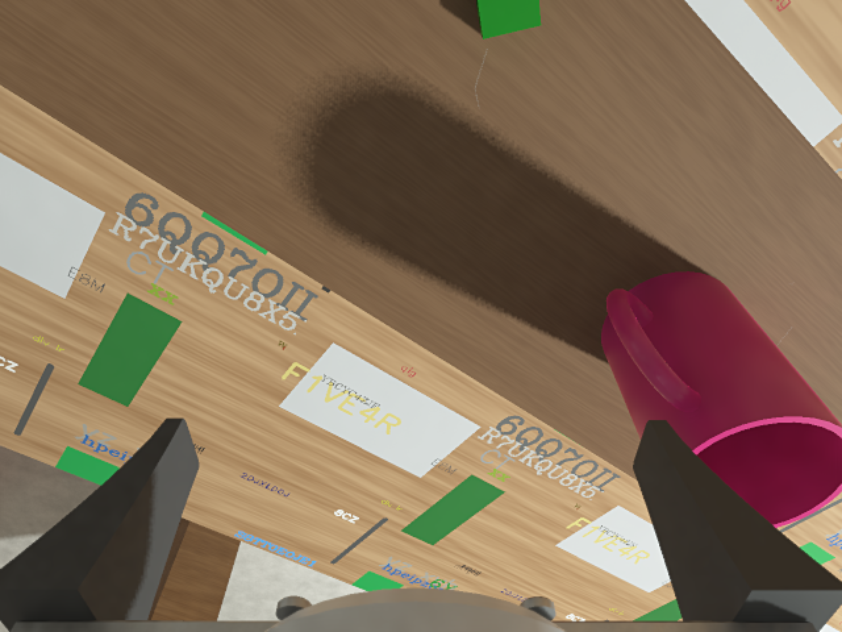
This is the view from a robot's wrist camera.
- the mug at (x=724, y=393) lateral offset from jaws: 4.9 inches right.
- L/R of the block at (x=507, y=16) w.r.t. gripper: Right.
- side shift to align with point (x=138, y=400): 7.0 inches left.
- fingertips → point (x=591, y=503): 12.9 inches.
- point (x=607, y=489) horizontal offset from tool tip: 5.3 inches right.
